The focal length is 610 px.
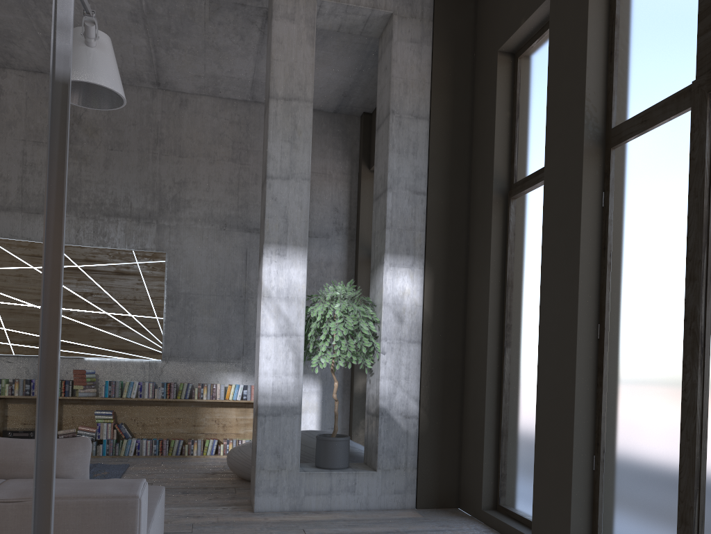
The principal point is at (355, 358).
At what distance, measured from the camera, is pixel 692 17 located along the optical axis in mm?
3535

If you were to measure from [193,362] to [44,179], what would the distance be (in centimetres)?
315

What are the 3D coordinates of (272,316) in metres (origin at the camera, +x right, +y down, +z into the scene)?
(-0.76, -0.39, 5.56)

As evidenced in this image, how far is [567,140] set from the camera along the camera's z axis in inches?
173

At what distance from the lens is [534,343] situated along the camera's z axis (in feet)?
16.8

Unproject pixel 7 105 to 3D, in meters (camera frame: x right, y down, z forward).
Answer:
(-4.63, -3.37, 8.10)

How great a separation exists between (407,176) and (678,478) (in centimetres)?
365

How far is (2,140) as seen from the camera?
26.5 feet

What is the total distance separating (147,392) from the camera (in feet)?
27.2

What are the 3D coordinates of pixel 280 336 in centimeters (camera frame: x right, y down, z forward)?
(-69, -20, 558)

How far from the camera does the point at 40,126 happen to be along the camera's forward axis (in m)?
8.20

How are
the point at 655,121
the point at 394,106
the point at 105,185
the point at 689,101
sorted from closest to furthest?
the point at 689,101, the point at 655,121, the point at 394,106, the point at 105,185

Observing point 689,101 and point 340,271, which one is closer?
point 689,101

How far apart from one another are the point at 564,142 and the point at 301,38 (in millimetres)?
2719

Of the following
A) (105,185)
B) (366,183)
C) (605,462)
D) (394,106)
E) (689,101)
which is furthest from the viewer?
(366,183)

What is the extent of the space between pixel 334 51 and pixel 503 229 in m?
3.48

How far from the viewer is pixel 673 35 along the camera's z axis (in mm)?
3675

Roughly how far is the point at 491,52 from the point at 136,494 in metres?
5.05

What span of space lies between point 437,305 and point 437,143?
1.57 metres

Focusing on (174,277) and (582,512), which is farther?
(174,277)

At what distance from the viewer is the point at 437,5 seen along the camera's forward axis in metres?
5.92

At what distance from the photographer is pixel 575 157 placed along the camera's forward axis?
14.0 feet

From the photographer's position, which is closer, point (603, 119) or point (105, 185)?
point (603, 119)
